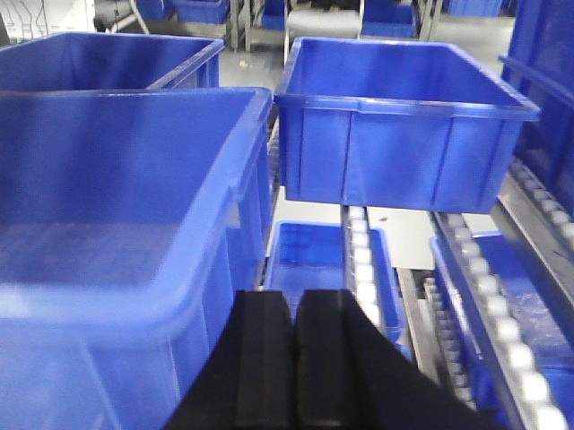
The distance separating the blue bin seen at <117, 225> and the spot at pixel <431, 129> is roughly 0.42m.
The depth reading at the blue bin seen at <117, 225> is 0.56m.
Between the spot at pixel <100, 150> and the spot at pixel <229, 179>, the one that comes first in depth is the spot at pixel <229, 179>.
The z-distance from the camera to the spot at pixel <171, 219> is 0.55m.
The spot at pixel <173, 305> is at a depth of 0.19m.
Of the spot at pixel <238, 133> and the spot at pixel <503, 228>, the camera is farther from the spot at pixel <503, 228>.
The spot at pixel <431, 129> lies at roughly 0.59m from the camera.
